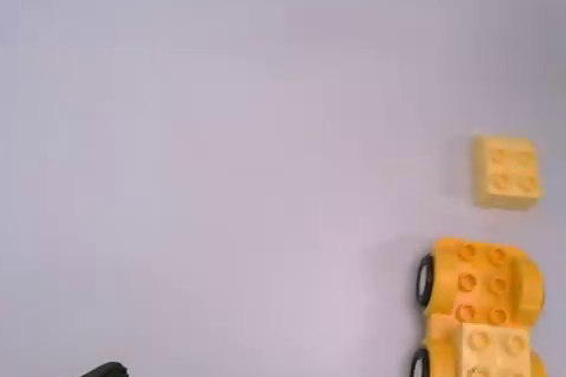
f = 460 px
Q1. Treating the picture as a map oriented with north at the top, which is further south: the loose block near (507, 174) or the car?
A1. The car.

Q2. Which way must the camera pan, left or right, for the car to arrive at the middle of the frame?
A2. Right.

